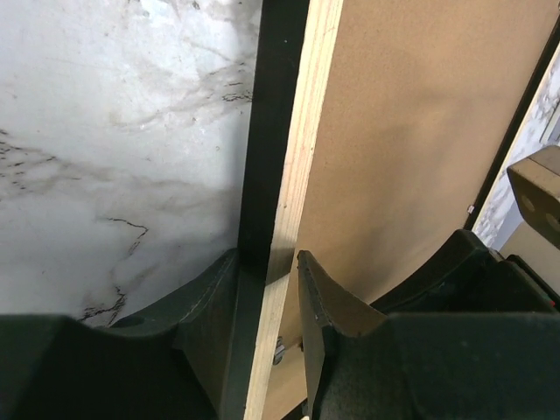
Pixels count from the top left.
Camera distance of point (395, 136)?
It's 197 mm away.
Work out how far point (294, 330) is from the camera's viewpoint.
It's roughly 210 mm from the lens.
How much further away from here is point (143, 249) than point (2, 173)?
Point (143, 249) is farther by 37 mm.
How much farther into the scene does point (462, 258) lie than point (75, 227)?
Around 93 mm deeper.
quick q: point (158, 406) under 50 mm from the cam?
no
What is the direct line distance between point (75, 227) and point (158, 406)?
Estimated: 59 mm.
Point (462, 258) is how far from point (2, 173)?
Roughly 204 mm in a straight line.
